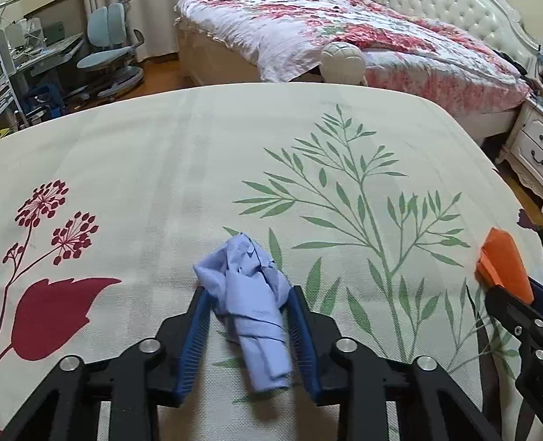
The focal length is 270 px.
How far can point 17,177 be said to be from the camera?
0.622ft

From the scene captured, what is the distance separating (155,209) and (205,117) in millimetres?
119

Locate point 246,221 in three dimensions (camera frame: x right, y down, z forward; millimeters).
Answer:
(-14, 1, 158)

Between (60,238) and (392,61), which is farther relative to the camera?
(392,61)

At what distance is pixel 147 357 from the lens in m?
0.067

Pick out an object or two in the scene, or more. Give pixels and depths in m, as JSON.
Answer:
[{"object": "blue crumpled paper", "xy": [249, 295], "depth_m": 0.106}, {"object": "desk", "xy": [160, 164], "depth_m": 0.192}]

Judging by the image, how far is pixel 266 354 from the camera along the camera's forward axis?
89 millimetres

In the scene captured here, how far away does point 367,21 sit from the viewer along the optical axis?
74.7 cm

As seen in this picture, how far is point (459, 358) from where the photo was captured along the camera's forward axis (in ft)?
0.347

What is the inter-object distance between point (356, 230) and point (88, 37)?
9.094 feet

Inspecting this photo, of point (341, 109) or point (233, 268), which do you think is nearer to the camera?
point (233, 268)

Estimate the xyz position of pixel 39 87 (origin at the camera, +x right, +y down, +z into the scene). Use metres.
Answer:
(-1.546, -0.933, 1.175)

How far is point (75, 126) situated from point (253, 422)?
13.14 inches

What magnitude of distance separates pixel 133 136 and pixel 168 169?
7.4 cm

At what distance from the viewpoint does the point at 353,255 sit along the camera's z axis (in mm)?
145

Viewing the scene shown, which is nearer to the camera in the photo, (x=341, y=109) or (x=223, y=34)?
(x=341, y=109)

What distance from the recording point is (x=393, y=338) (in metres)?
0.115

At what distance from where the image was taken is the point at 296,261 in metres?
0.141
